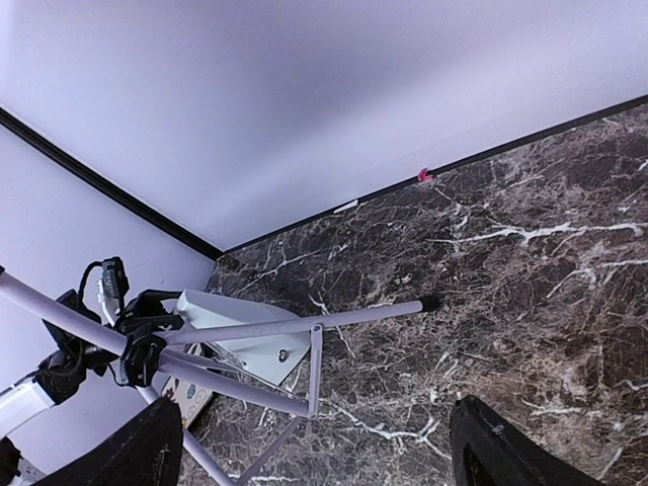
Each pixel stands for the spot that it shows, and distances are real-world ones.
how far the spot at pixel (125, 282) from the spot at pixel (110, 285) Answer: 1.1 inches
Based on this photo, what's the distance between the spot at pixel (42, 370) and the spot at pixel (354, 397)? Answer: 18.3 inches
distance from camera to the spot at pixel (451, 145)? Answer: 19.2 inches
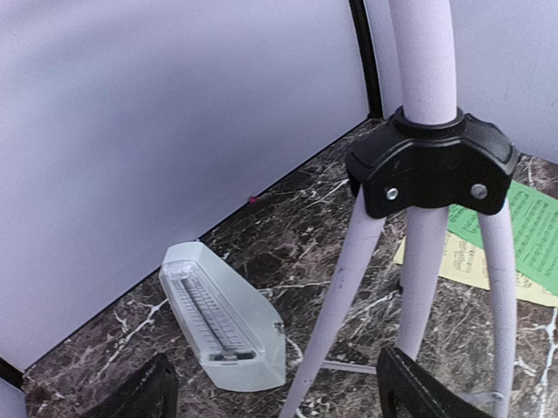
how far the spot at pixel (492, 16) from the spot at pixel (73, 240) Answer: 38.5 inches
Based on this photo, what's the distance between the spot at pixel (524, 149) and the spot at pixel (393, 356)? Answer: 30.8 inches
distance from camera to the spot at pixel (73, 240)? Answer: 18.2 inches
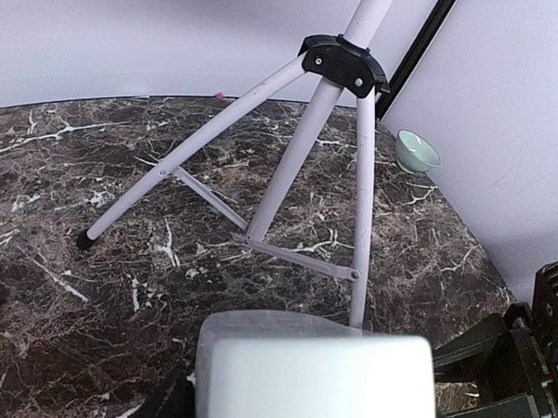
how far the spot at pixel (525, 325) from the spot at pixel (240, 19) Answer: 24.4 inches
Based on this photo, what's the distance between the spot at pixel (399, 216) and the spot at pixel (20, 69)? Answer: 29.2 inches
distance from camera to the spot at pixel (240, 19)? Answer: 20.7 inches
